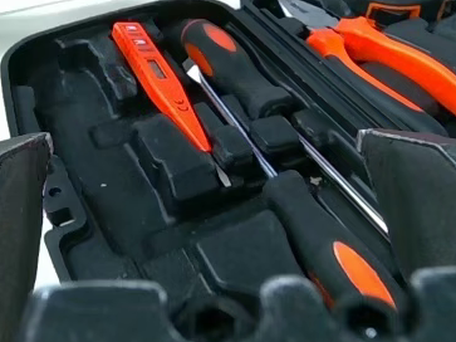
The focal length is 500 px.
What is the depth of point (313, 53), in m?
0.257
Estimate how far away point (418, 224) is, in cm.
8.0
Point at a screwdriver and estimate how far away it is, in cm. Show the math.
Position in the image: (162, 87)
Opposite edges: (149, 98), (177, 79)
Size in the image = sqrt((177 - 149)^2 + (98 - 79)^2) = 34 px
True size: about 1.7 cm
Depth = focal length * true size / size in the image = 500 * 1.7 / 34 = 25.0 cm
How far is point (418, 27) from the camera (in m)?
0.279
